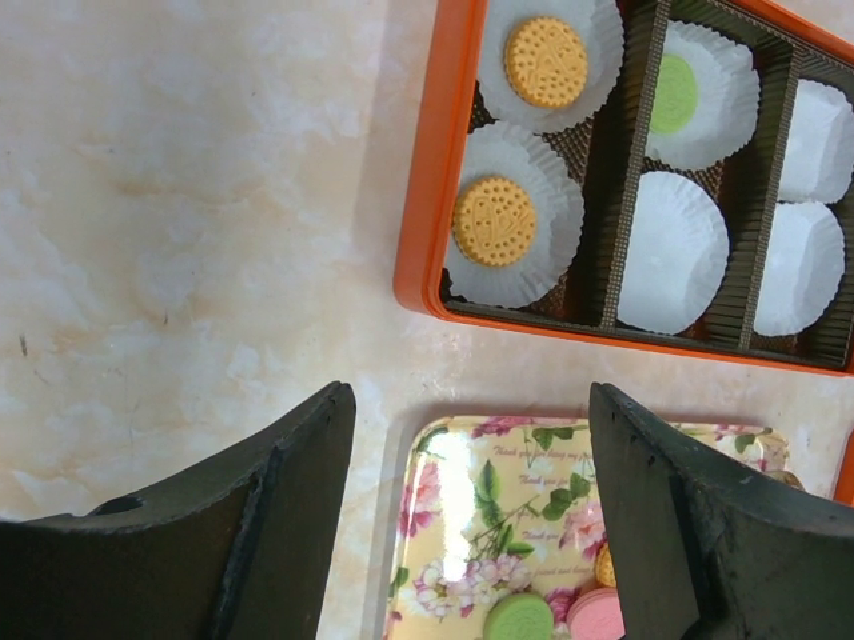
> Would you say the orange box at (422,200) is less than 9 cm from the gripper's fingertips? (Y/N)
N
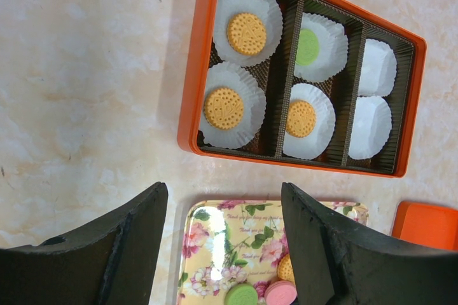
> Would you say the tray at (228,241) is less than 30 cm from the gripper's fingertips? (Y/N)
Y
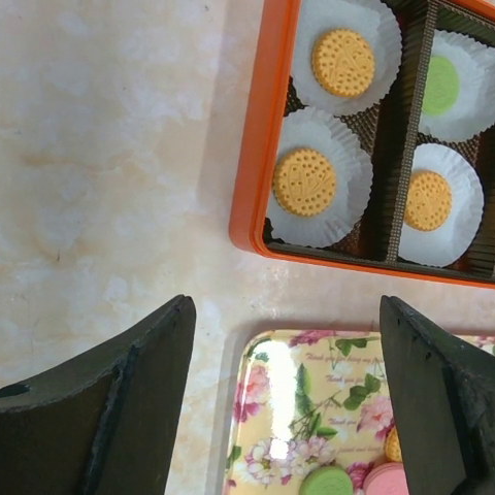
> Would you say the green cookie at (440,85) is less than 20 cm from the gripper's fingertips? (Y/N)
N
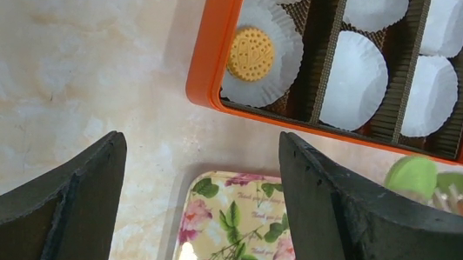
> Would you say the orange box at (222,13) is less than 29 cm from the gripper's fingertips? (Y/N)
Y
